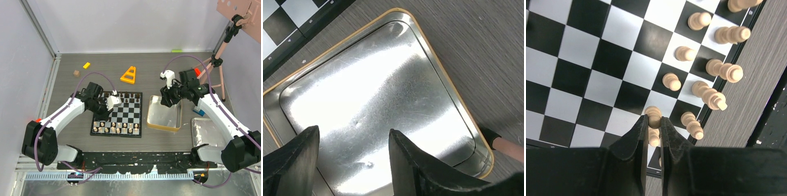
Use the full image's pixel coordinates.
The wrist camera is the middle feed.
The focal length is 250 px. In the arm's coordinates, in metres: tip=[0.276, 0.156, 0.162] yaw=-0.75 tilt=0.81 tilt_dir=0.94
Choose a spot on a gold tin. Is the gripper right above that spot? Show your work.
Gold tin: at (370, 87)
Where the gripper would land: (369, 109)
Offset right in the image ≈ 0.001 m
Offset up in the image ≈ 0.025 m
Image right, in the arm's axes = (cos(yaw), sin(yaw)) = (cos(-0.75), sin(-0.75)) = (0.732, -0.682)
Image up, in the arm's axes = (-sin(yaw), cos(yaw)) = (0.682, 0.732)
Move = offset right × image right + offset up × image up = 0.001 × (0.732, -0.682) + 0.025 × (0.682, 0.732) = (0.018, 0.018) m
Target = tip + move = (0.276, 0.156) + (0.018, 0.018) = (0.294, 0.174) m
Distance to move = √(0.018² + 0.018²) = 0.025 m
Lined up (within 0.02 m)? 0.025 ≥ 0.02, so no
